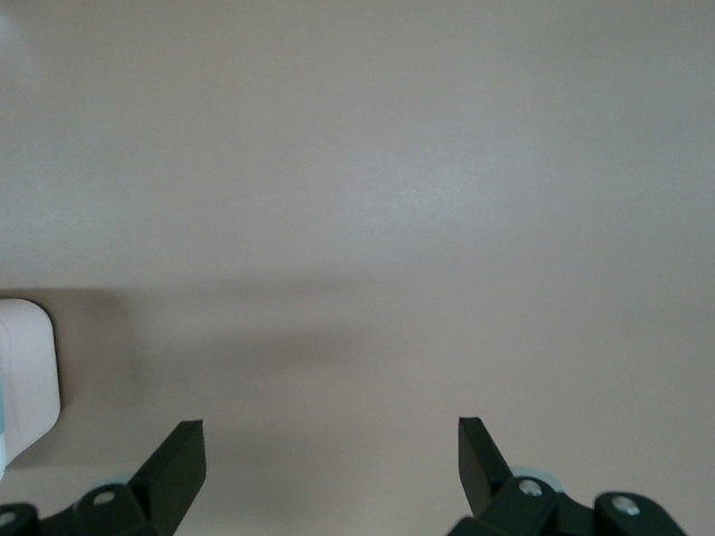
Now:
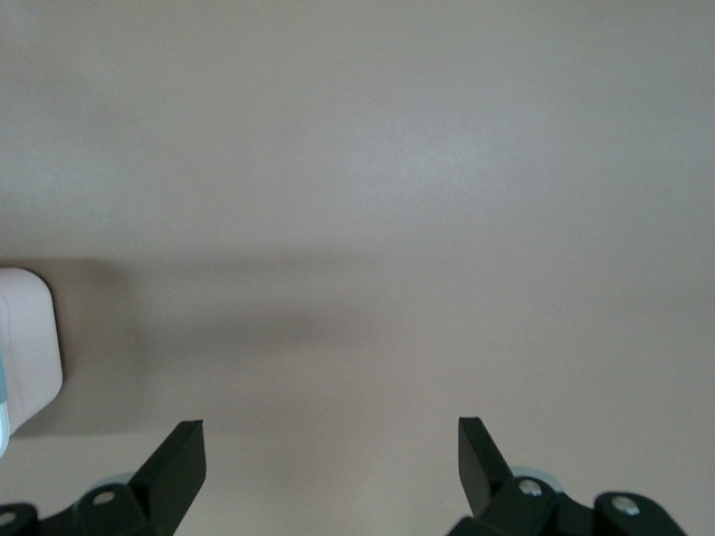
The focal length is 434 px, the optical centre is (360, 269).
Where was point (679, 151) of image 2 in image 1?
[660, 182]
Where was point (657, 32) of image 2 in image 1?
[633, 72]
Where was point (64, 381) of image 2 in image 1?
[62, 410]
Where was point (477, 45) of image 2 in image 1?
[464, 84]
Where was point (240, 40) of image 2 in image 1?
[239, 81]
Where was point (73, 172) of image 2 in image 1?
[77, 205]
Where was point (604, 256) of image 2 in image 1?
[592, 283]
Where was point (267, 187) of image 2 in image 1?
[264, 218]
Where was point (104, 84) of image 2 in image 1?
[109, 122]
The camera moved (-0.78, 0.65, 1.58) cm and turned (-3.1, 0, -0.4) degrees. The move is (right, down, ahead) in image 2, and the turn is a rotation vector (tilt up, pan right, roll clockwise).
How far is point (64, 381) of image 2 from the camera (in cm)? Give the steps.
Match in image 1: (62, 410)
Lens distortion: small
With the camera's turn undone = (62, 410) rotated by (3.1, 0, 0.4) degrees = (66, 382)
Disparity in x = 66 - 64 = 2 px, too small to triangulate
Depth by eye ~ 60.4 cm
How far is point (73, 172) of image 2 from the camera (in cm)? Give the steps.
Match in image 1: (77, 205)
Lens distortion: small
With the camera's turn undone = (77, 205) rotated by (3.1, 0, 0.4) degrees = (75, 179)
Disparity in y = 179 - 172 = 7 px, too small to triangulate
Depth by eye ~ 56.1 cm
